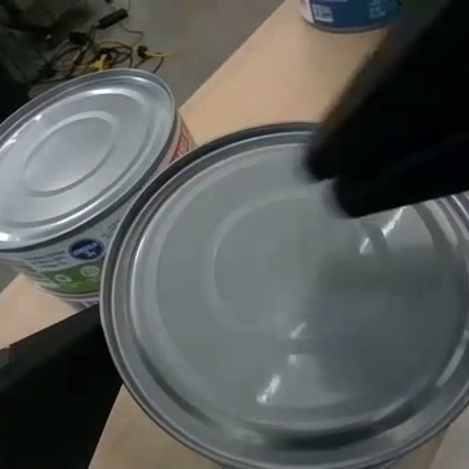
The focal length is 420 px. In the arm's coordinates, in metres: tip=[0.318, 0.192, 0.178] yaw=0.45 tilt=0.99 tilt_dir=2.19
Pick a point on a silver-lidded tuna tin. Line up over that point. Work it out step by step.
Silver-lidded tuna tin: pixel (302, 323)
Going straight down, the gripper lands at: (298, 313)
Offset right in the picture ≈ 0.005 m
Offset up in the picture ≈ -0.013 m
Picture right, in the arm's axes = (cos(yaw), sin(yaw)) = (cos(0.45), sin(0.45)) = (0.900, 0.435)
Picture up, in the arm's axes = (-sin(yaw), cos(yaw)) = (-0.435, 0.900)
Move = offset right × picture right + offset up × picture up = 0.005 × (0.900, 0.435) + (-0.013) × (-0.435, 0.900) = (0.010, -0.010) m
Goal = tip + move = (0.318, 0.192) + (0.010, -0.010) = (0.328, 0.182) m
Length of the move = √(0.010² + (-0.010)²) = 0.014 m
Lined up to begin with (within 0.02 m)? 0.014 < 0.02, so yes
